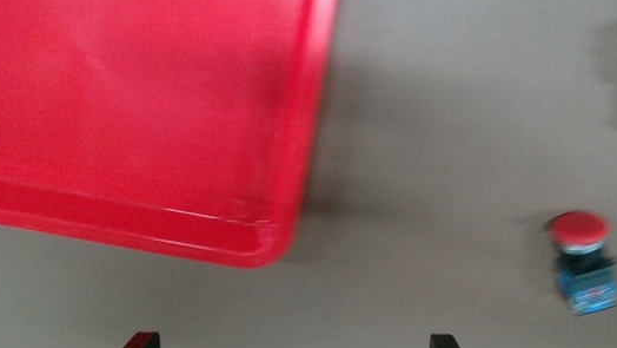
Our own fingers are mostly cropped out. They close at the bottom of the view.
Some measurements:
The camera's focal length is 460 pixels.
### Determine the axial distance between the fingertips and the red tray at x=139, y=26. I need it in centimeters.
That'd be 17.8 cm.

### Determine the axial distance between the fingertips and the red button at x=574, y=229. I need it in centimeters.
That'd be 20.1 cm.

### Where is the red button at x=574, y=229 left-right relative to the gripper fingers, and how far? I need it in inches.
8.3 in right, roughly.

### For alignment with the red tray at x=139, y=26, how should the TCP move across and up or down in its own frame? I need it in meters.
It's 0.124 m left and 0.151 m up in the gripper's frame.

